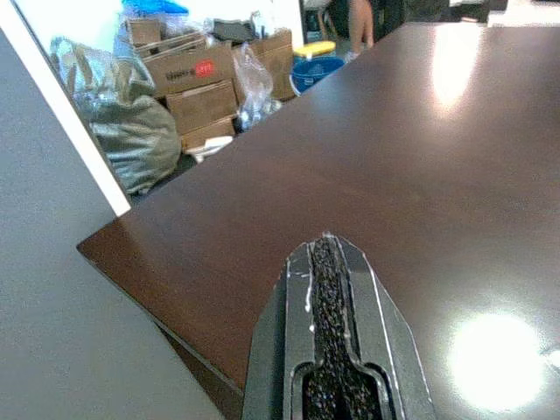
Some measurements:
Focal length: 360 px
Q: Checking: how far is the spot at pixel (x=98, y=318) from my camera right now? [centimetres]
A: The spot at pixel (x=98, y=318) sits about 37.6 cm away.
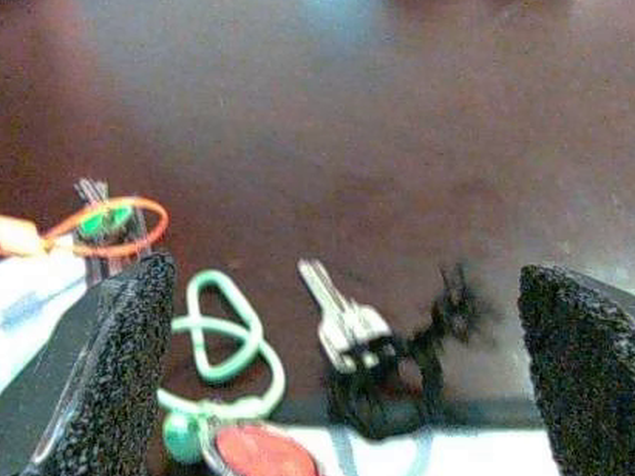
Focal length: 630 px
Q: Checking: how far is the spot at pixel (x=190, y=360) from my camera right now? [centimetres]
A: The spot at pixel (x=190, y=360) sits about 20.1 cm away.
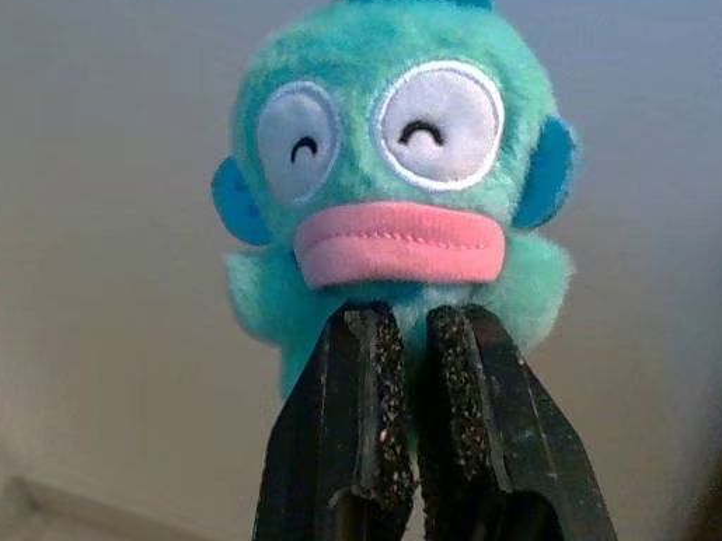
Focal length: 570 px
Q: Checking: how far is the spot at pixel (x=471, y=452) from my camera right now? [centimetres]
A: The spot at pixel (x=471, y=452) sits about 7.0 cm away.
